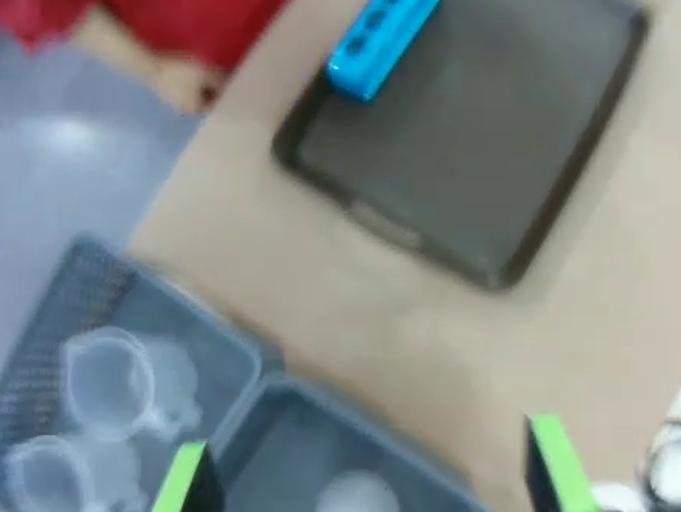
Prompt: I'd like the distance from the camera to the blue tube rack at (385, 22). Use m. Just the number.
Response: 0.535

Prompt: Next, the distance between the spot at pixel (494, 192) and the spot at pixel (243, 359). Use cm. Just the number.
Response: 30.6

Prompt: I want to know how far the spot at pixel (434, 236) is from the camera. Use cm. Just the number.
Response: 55.0

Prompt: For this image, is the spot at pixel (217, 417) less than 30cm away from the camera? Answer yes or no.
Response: No.

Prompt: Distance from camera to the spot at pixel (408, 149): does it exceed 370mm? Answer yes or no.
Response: Yes.

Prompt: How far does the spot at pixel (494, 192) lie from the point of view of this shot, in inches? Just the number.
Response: 21.6

